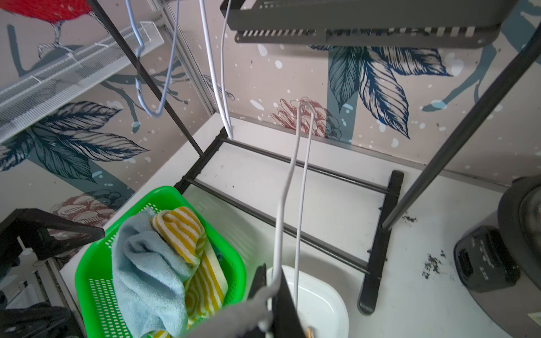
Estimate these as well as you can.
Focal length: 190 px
I'd like the distance from the camera to the point at (x=231, y=15). I need it in metres. Format: JSON

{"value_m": 0.344}

I'd like the distance from the camera to the point at (x=439, y=313). I need it in metres. Format: JSON

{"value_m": 0.331}

I'd like the distance from the camera to the point at (x=45, y=65). I need it in metres. Format: JSON

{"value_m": 0.466}

I'd like the distance from the camera to the point at (x=452, y=237). I need it in metres. Format: JSON

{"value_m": 0.391}

I'd like the distance from the camera to the point at (x=295, y=33). I need it in metres. Format: JSON

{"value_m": 0.327}

I'd like the distance from the camera to the point at (x=331, y=257). I need it in metres. Format: JSON

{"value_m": 0.418}

The point at (x=438, y=211): less than 0.3 metres from camera? Format: JSON

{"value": false}

